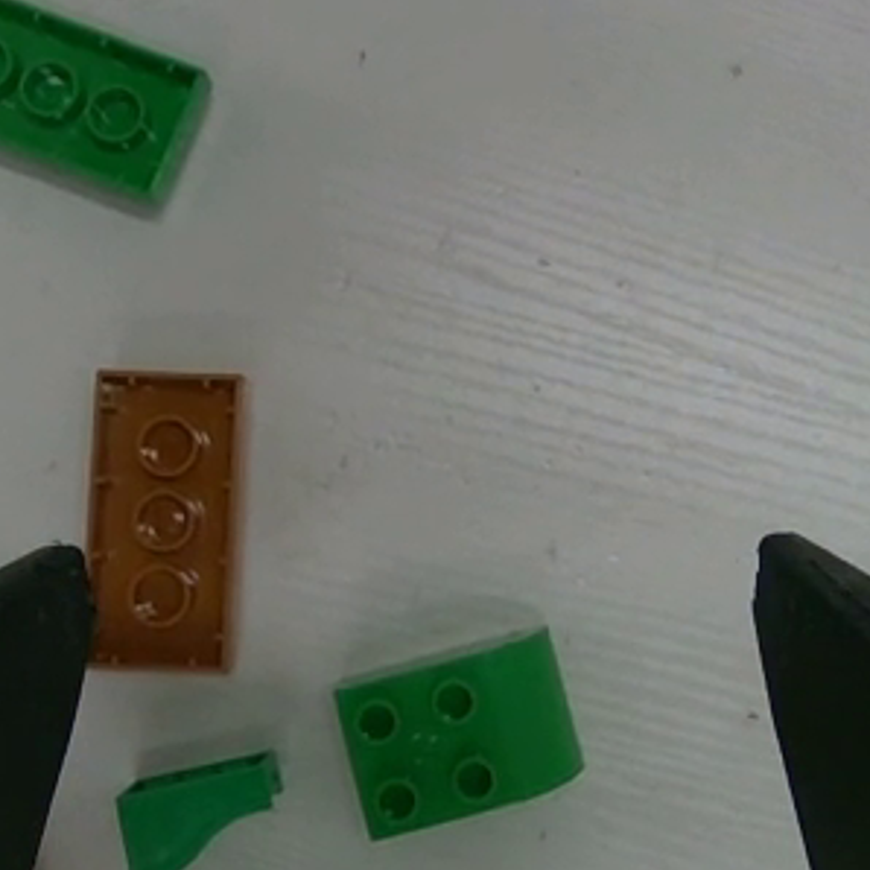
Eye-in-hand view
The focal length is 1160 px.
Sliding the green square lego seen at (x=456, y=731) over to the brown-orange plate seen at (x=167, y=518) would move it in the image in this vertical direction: up.
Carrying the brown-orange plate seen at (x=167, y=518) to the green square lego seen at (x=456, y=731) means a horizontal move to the right in the frame.
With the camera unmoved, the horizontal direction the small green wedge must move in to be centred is right.
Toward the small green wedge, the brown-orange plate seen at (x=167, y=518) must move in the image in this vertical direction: down.
